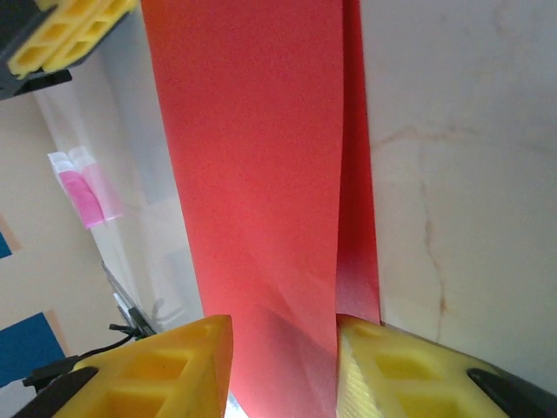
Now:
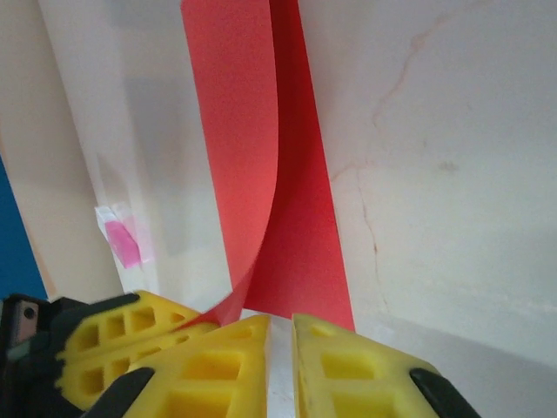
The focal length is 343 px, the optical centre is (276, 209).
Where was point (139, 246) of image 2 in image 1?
[101, 201]
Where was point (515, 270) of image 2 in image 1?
out of view
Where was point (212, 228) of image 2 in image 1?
[169, 198]
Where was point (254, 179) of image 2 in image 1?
[217, 134]
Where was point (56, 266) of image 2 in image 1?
[16, 220]
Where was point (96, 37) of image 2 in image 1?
out of view
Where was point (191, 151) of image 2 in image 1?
[131, 85]
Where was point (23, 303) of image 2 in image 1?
out of view
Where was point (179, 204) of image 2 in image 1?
[129, 159]
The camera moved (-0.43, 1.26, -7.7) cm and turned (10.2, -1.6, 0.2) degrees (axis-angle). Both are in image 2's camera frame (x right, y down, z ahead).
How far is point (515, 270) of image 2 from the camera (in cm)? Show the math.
Match in image 1: out of view, so can't triangulate
Depth ≈ 9.9 cm
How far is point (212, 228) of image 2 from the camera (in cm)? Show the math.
Match in image 1: (169, 198)
Lens distortion: small
With the camera's turn undone = (169, 198) rotated by (-10.2, 1.6, -0.2) degrees = (178, 260)
Parallax in x = 178 - 212 = -34 px
Pixels from centre = 178 - 276 = -98 px
Depth = (focal length * move right - pixels from centre * move ahead) / parallax = (343 * (-0.43) - (-98) * (-7.7)) / (-34) = (-147.49 - 754.6) / (-34) = -902.09 / (-34) = 26.5 cm
